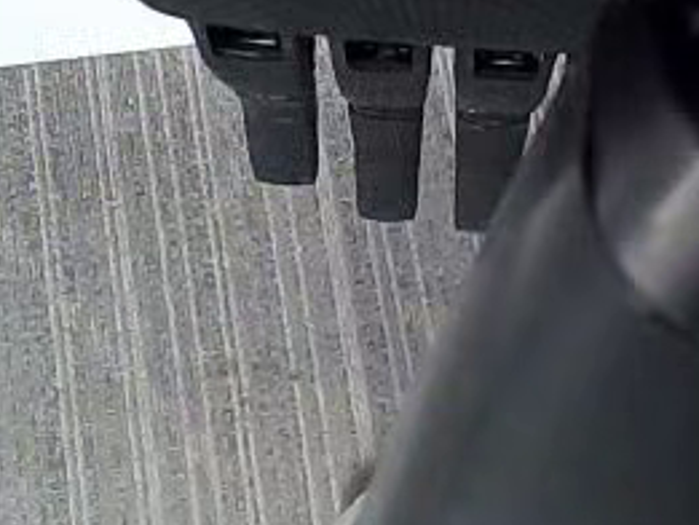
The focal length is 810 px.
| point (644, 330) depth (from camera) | 2 in |
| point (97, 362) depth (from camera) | 25 in |
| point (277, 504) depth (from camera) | 24 in |
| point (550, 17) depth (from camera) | 3 in |
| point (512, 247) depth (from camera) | 2 in |
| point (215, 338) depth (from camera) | 25 in |
